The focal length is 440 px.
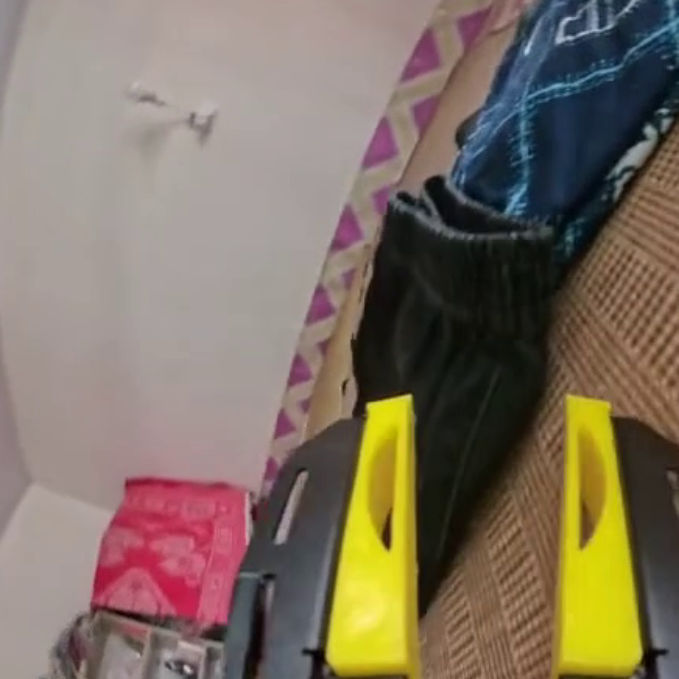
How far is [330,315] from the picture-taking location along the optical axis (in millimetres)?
2477

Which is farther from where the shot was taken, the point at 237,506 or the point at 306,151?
the point at 237,506

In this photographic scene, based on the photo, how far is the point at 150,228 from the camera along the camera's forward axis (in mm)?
2336

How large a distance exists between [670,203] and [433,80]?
1.904 metres

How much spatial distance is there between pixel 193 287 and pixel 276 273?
492mm

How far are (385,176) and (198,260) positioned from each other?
3.546 feet

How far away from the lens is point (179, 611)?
2658mm

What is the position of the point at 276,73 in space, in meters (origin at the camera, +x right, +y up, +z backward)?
(-0.357, 1.178, -1.870)

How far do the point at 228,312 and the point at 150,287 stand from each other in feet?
1.597

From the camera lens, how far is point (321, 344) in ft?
8.468

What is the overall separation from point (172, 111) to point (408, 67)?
3.652 ft

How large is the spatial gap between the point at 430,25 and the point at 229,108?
95.1 cm

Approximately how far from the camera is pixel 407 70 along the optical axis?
1768 mm

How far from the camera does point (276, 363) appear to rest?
2712 mm

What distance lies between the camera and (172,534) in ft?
10.169

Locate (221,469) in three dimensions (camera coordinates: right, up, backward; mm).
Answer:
(-921, -926, -3274)

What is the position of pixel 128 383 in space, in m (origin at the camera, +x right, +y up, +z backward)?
(-1.444, -0.250, -2.923)

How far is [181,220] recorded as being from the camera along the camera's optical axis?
2298 mm

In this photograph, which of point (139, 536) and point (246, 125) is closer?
point (246, 125)

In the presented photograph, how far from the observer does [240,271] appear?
2423 millimetres

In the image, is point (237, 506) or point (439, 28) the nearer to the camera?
point (439, 28)
